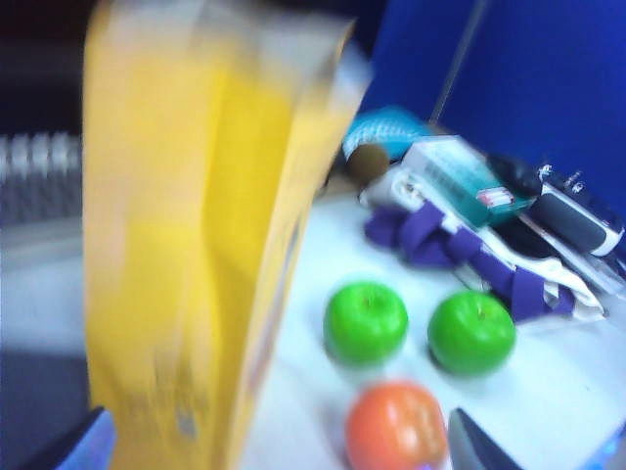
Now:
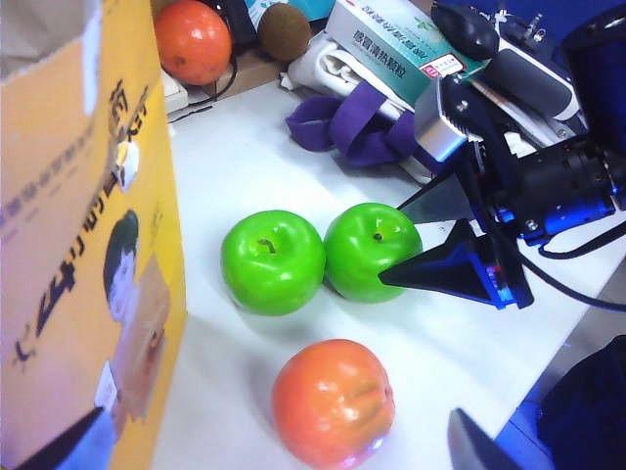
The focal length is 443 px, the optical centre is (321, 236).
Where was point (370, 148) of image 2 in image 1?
[430, 254]
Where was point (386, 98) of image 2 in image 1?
[447, 216]
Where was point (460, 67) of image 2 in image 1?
[509, 200]
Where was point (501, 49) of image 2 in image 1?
[544, 193]
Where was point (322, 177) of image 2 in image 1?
[388, 272]
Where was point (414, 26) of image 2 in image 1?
[472, 168]
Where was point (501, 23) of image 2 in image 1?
[544, 175]
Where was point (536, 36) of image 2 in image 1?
[574, 188]
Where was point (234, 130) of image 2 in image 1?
[320, 229]
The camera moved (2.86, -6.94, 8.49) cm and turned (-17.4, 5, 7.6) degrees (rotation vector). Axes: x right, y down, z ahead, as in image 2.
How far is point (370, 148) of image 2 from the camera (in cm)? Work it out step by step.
In image 1: (430, 254)
Lens distortion: small
With the camera's turn undone = (430, 254) rotated by (17.4, -5, -7.6) degrees = (385, 105)
Shift in y = 105 − 148 = -43 px
Pixels from centre = 105 − 236 = -131 px
Depth = (focal length × move down − pixels from centre × move ahead) ÷ shift = (443 × (-6.94) − (-131) × 8.49) ÷ (-43) = (-3074.42 − (-1112.19)) ÷ (-43) = -1962.23 ÷ (-43) = 45.6 cm
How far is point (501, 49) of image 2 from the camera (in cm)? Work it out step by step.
In image 1: (544, 193)
Lens distortion: small
With the camera's turn undone = (544, 193) rotated by (17.4, -5, -7.6) degrees = (498, 24)
Shift in y = 24 − 49 = -25 px
Pixels from centre = 24 − 236 = -212 px
Depth = (focal length × move down − pixels from centre × move ahead) ÷ shift = (443 × (-6.94) − (-212) × 8.49) ÷ (-25) = (-3074.42 − (-1799.88)) ÷ (-25) = -1274.54 ÷ (-25) = 51.0 cm
